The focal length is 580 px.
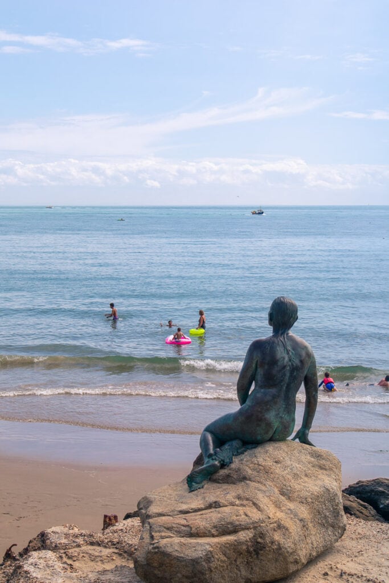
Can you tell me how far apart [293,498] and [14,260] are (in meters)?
52.8

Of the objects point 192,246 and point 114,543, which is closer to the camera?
point 114,543

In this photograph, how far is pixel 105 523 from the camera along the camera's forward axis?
304 inches

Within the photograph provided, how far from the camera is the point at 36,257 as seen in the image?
193ft

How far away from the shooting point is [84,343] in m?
25.6

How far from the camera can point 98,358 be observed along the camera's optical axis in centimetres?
2309

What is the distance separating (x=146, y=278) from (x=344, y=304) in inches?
639

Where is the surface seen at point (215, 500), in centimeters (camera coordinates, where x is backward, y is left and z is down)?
(-548, -20, 196)

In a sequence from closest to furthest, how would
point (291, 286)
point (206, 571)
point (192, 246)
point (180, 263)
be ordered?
point (206, 571) → point (291, 286) → point (180, 263) → point (192, 246)

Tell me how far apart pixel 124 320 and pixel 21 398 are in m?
13.4

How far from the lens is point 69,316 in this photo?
3144cm

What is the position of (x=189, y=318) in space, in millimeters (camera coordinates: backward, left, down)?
(-31422, 245, 1457)

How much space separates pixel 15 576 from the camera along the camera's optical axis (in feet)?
18.0

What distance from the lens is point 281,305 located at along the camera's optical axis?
20.4 feet

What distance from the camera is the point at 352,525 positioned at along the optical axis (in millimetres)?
6816

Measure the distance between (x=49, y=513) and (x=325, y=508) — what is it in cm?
556

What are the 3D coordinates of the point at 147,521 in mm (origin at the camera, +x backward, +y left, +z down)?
(-5312, 425, 2098)

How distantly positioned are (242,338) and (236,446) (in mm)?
20663

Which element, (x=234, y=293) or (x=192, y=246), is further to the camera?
(x=192, y=246)

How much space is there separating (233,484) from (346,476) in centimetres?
678

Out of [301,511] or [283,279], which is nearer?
[301,511]

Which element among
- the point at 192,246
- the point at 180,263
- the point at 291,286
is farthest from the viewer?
the point at 192,246

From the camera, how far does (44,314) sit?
104 ft
